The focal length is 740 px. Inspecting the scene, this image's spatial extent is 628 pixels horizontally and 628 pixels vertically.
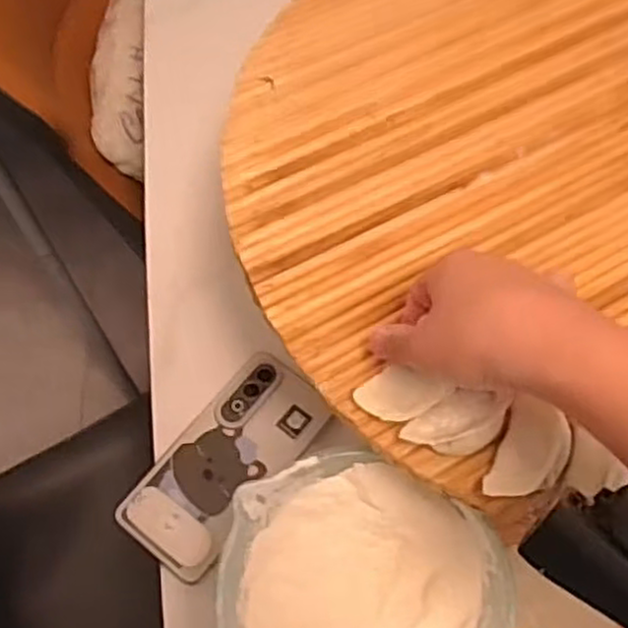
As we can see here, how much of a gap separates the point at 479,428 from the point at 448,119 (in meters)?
0.22

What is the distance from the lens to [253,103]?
497 millimetres

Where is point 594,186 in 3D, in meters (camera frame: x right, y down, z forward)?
(0.176, -0.080, 0.477)

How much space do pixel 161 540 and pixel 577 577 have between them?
0.990 feet

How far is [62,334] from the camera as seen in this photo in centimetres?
154.7

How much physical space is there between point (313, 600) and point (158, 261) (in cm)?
29.7

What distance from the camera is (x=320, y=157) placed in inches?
18.86

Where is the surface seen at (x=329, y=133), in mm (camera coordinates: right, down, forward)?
(10, -118, 488)

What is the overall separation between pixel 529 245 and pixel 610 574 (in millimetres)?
232

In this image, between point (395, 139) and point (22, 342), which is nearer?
point (395, 139)

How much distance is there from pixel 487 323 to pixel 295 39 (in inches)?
11.74

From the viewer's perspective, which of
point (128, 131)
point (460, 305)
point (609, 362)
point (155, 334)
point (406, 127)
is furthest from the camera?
point (128, 131)

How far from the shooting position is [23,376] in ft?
4.92

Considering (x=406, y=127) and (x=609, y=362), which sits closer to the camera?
(x=609, y=362)

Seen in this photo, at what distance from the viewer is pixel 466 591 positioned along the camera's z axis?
43.7cm

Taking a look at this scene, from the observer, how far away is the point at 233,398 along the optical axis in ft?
1.80

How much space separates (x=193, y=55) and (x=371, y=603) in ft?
1.72

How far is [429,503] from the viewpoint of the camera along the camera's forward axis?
17.48 inches

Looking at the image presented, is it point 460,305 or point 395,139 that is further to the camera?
point 395,139

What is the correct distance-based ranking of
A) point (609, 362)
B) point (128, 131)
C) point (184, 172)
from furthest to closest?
point (128, 131), point (184, 172), point (609, 362)

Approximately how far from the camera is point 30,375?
1.50 metres

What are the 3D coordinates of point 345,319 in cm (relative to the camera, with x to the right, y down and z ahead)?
(1.8, 0.3, 42.8)

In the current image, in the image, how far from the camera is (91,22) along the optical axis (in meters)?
0.85
